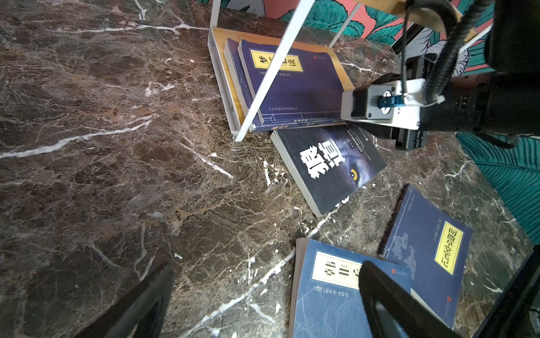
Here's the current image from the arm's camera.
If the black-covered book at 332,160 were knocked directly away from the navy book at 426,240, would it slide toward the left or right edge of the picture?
Left.
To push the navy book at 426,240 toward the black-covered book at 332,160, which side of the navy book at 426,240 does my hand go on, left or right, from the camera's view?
Right.
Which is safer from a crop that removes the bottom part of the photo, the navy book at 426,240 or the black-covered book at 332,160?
The black-covered book.
